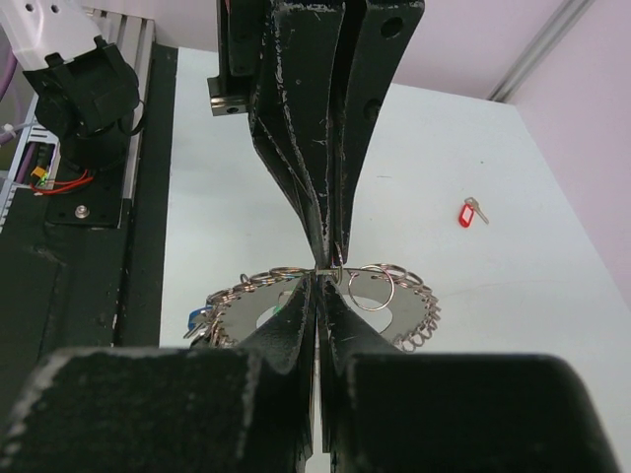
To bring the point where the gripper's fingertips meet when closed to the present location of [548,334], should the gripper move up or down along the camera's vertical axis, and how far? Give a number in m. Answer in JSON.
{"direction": "down", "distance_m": 0.118}

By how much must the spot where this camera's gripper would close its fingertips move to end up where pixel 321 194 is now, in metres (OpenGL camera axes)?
(0.002, 0.036, -0.022)

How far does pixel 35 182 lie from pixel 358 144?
426mm

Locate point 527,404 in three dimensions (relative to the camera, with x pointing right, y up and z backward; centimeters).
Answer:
(1.7, -1.4, -3.1)

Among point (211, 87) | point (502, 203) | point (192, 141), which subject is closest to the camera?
point (211, 87)

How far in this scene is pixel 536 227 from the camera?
653mm

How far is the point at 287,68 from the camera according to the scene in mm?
133

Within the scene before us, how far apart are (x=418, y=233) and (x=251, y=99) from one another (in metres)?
0.428

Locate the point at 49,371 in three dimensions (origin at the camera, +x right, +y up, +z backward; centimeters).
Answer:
(-2.4, -1.2, -3.4)

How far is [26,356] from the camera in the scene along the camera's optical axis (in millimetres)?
340

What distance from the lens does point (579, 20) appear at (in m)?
0.705

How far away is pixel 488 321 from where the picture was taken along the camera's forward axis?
20.35 inches

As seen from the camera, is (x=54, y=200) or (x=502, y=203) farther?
(x=502, y=203)

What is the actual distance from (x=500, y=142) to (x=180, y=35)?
0.624 metres

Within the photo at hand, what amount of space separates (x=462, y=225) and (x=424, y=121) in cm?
22.7

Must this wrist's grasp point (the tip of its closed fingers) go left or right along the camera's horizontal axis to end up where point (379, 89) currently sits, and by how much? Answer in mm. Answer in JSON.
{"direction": "right", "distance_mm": 24}

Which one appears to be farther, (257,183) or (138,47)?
(138,47)

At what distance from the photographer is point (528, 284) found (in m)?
0.577

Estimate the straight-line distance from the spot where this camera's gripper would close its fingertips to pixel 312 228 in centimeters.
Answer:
4.2

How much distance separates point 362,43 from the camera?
135mm

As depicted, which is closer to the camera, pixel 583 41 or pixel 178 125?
pixel 178 125

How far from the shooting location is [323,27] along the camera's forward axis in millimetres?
126

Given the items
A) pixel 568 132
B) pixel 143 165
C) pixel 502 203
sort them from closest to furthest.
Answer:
pixel 143 165 → pixel 502 203 → pixel 568 132

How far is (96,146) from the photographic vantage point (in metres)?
0.419

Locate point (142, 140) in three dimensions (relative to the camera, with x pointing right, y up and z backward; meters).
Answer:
(-0.238, 0.132, -0.514)

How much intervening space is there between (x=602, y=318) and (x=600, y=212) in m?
0.193

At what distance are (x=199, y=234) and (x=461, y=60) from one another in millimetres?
658
